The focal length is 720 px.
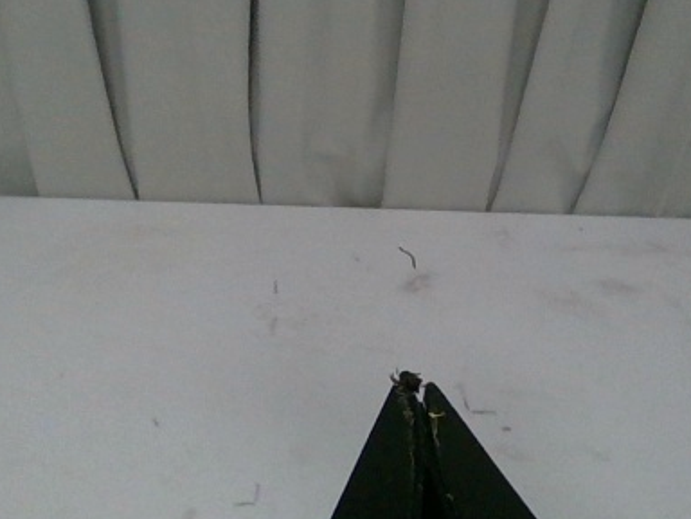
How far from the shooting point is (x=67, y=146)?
662 mm

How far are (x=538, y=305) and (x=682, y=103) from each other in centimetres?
22.2

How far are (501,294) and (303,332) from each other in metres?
0.17

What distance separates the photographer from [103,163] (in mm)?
678

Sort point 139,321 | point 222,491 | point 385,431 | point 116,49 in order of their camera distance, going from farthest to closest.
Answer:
point 116,49
point 139,321
point 222,491
point 385,431

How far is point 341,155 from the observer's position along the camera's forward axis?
26.69 inches

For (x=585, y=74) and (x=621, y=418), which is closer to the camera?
(x=621, y=418)

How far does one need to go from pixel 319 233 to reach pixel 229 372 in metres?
0.20

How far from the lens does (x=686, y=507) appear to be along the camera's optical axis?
1.430 feet

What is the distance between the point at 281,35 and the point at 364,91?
89 mm

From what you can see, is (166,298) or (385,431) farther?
(166,298)

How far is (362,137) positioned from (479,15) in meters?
0.15

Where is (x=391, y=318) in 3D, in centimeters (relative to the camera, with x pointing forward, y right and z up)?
(57.5, 3.6, -4.6)

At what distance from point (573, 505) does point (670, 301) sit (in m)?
0.25

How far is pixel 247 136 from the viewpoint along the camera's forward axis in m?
0.66

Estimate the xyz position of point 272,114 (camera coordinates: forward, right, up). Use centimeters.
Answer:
(64.4, -6.6, 13.1)

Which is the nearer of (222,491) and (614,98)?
(222,491)

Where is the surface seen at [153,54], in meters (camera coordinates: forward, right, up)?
(0.604, -0.164, 0.174)

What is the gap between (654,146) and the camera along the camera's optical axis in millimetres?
656

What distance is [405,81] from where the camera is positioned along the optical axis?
61.4cm

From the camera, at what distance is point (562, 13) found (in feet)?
1.90

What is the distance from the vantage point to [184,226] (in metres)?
0.68

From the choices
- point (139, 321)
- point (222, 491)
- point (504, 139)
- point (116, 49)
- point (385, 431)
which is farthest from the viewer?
point (504, 139)
